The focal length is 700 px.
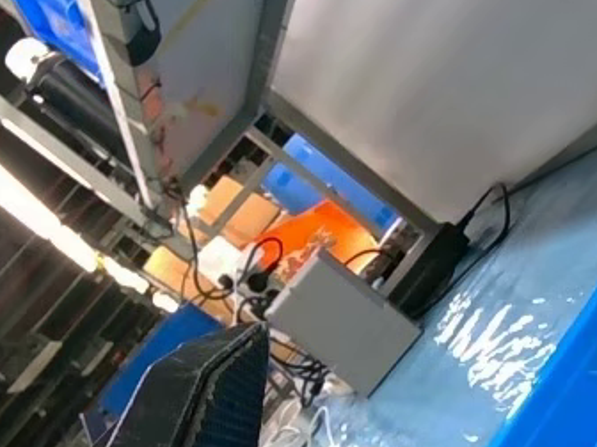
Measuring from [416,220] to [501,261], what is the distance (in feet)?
1.646

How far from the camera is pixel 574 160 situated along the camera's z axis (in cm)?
87.2

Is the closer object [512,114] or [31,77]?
[512,114]

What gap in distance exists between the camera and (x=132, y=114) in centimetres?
77.1

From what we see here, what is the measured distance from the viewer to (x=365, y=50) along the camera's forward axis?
1.035m

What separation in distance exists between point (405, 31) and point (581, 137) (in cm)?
26.8

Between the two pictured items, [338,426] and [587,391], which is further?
[338,426]

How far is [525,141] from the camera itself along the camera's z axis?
93.2 cm

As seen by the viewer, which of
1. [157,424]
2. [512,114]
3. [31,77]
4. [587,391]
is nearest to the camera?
[157,424]

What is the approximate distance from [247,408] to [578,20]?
2.400 feet

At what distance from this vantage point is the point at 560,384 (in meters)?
0.355

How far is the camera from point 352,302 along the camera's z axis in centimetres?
92.7

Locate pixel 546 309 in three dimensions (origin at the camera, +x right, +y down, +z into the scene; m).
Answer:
(0.210, 0.073, 0.573)

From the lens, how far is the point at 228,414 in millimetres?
82

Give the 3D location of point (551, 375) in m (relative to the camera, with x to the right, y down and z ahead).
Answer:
(0.135, 0.081, 0.357)

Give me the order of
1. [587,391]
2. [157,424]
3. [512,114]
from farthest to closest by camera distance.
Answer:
[512,114] > [587,391] > [157,424]

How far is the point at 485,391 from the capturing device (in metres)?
0.563

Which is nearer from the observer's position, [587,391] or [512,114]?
[587,391]

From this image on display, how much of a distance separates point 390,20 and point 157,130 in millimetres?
341

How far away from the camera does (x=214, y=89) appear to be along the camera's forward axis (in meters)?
1.005

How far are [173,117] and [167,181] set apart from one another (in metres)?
0.211

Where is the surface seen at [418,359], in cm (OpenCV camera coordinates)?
(14.7, 16.7, 83.9)

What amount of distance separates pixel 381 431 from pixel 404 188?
62.7 centimetres
